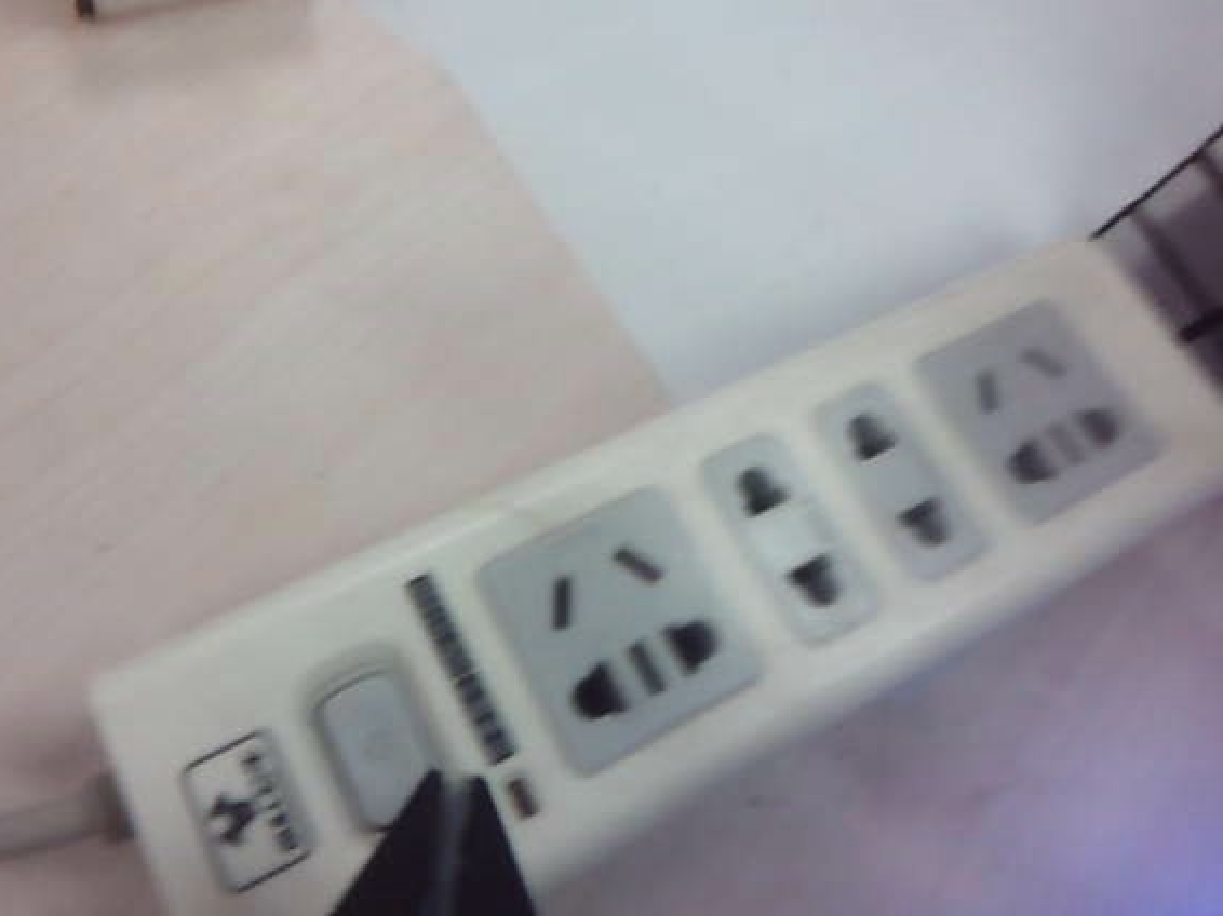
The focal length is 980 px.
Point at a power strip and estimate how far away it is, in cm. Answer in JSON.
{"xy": [707, 593], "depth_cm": 15.3}
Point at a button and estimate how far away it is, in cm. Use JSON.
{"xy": [370, 735], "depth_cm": 13.8}
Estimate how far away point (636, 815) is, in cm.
13.9
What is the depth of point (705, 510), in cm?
15.9
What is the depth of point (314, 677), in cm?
14.0
